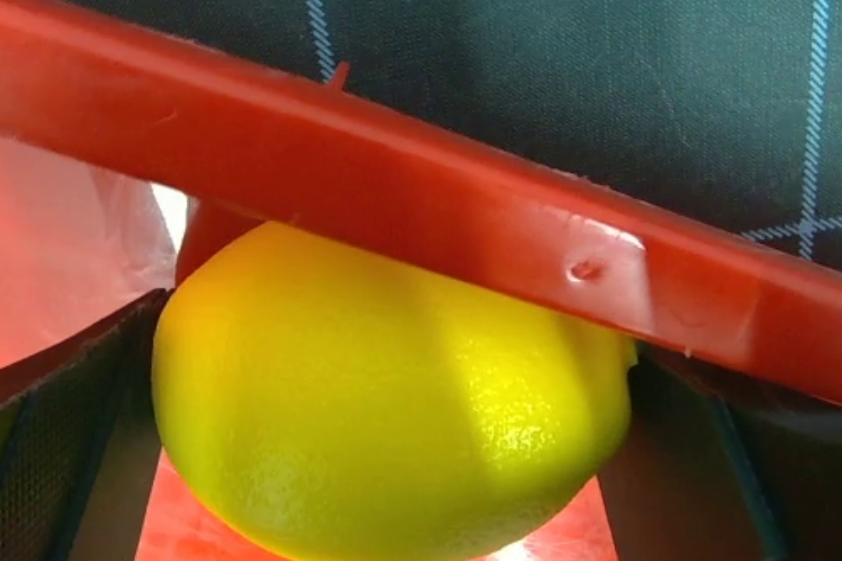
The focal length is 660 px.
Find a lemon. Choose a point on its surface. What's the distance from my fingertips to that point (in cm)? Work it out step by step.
Where the fingertips would meet: at (375, 305), depth ≈ 14.9 cm
Lemon: at (379, 415), depth ≈ 9.3 cm
Forward = object depth - fingertip depth = 9.3 - 14.9 = -5.6 cm
Right of the fingertips ≈ 0.2 cm
Down from the fingertips ≈ 0.9 cm
Distance = √(forward² + right² + down²) = √((-5.6)² + 0.2² + 0.9²) = 5.7 cm
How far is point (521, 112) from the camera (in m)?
0.143
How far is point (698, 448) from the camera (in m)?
0.084
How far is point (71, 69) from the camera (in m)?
0.068
